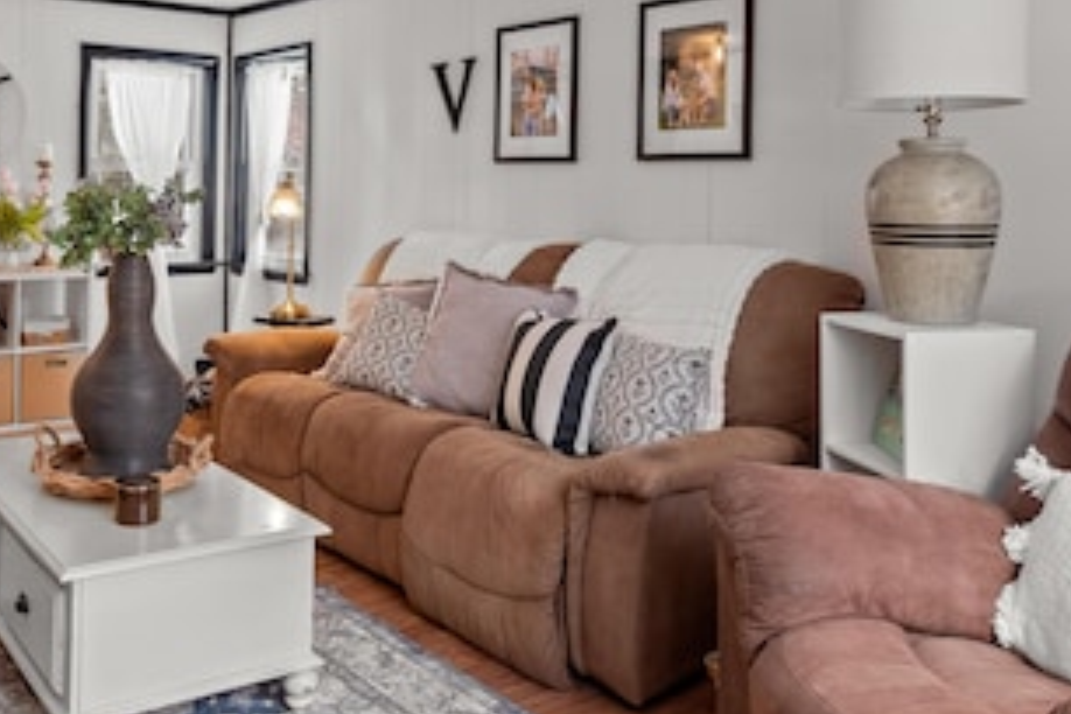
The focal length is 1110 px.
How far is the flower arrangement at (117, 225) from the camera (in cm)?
270.5
